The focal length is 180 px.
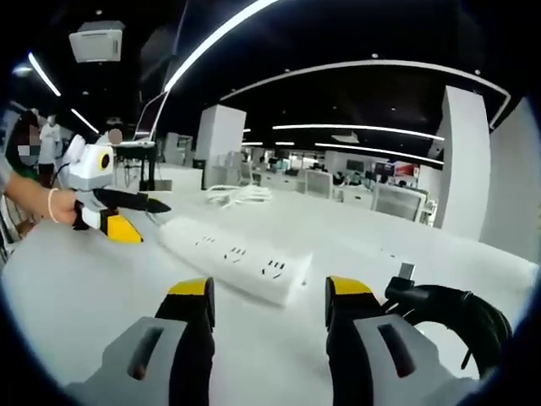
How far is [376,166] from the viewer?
4312 mm

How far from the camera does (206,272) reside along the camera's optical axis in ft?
0.614

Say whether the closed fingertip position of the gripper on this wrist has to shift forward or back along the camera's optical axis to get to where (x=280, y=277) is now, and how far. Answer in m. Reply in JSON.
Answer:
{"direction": "forward", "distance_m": 0.025}

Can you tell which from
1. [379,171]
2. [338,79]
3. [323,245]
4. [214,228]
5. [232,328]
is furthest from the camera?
[379,171]

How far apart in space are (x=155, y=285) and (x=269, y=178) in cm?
300.2

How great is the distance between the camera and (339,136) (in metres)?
4.438

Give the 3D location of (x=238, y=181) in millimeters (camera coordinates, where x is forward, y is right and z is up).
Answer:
(3667, -641, 430)

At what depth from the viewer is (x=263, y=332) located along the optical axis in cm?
11.6

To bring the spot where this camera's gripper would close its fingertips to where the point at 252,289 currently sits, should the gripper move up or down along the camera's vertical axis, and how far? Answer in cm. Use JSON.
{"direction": "down", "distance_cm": 2.8}

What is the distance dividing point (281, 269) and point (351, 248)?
0.662 feet

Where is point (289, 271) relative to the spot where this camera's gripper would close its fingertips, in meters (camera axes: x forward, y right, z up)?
(0.033, 0.008, -0.011)

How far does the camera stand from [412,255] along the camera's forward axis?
28.0cm

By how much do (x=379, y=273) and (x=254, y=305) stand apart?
0.621 ft

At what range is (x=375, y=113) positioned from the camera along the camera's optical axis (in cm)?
324.6

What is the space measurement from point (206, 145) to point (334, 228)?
4728 mm

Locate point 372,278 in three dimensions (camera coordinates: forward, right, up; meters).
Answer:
(0.201, 0.142, -0.106)

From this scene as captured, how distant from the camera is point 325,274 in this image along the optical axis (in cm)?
21.2

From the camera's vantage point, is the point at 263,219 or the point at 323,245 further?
the point at 263,219

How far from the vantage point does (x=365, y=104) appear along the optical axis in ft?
9.992

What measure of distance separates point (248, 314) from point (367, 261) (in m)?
0.214

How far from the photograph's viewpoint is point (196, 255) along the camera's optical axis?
20.2 cm

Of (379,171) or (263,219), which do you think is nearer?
(263,219)

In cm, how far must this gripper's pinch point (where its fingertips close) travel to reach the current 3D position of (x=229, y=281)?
7.5

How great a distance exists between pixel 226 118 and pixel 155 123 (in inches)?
175.25

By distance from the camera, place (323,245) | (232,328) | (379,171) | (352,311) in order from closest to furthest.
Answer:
1. (352,311)
2. (232,328)
3. (323,245)
4. (379,171)

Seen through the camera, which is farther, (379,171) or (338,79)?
(379,171)

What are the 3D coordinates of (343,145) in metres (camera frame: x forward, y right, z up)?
(4.669, 2.138, 1.623)
